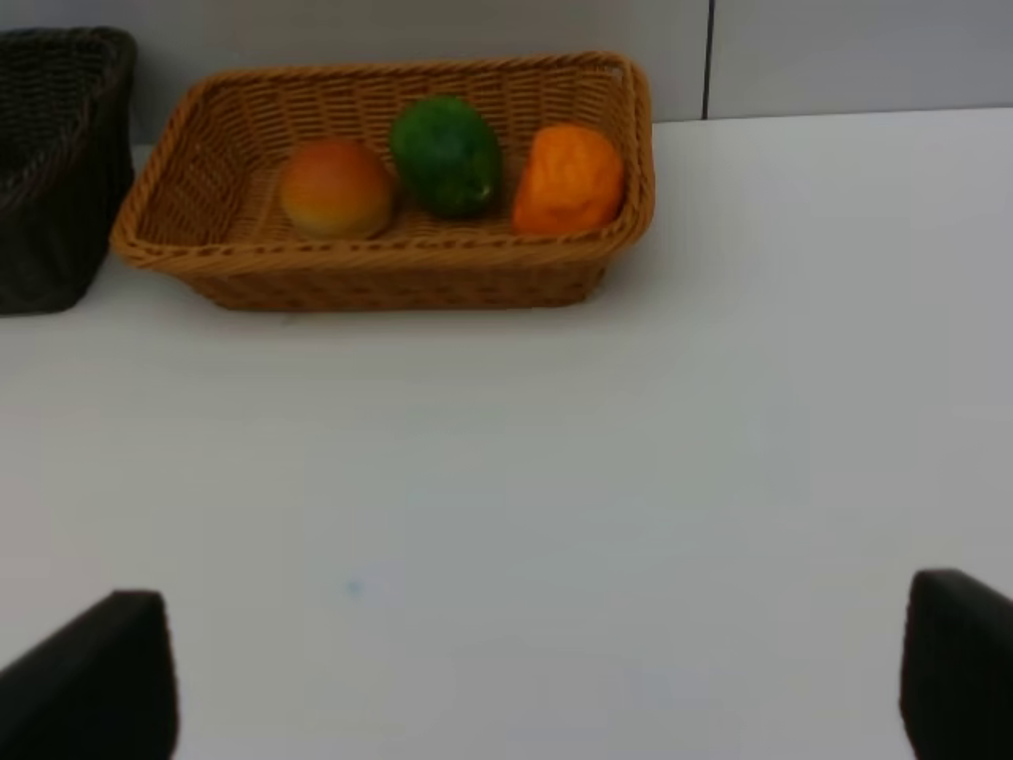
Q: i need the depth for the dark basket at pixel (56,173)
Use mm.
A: 549
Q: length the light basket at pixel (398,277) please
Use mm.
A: 303
